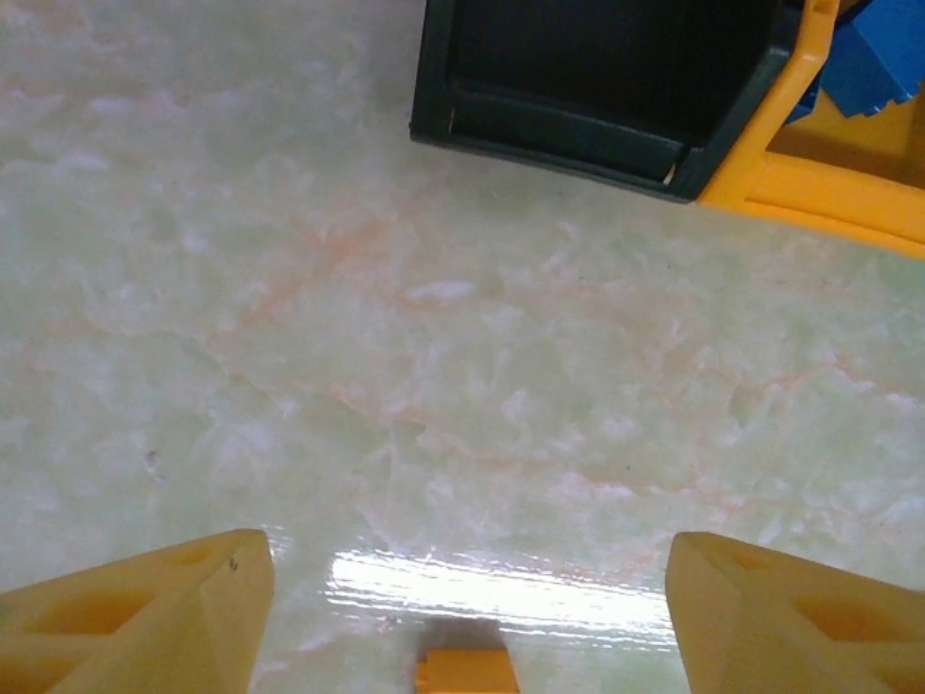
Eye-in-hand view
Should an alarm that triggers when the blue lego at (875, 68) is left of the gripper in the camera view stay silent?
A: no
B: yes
B: yes
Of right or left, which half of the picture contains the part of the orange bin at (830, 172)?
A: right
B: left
A: right
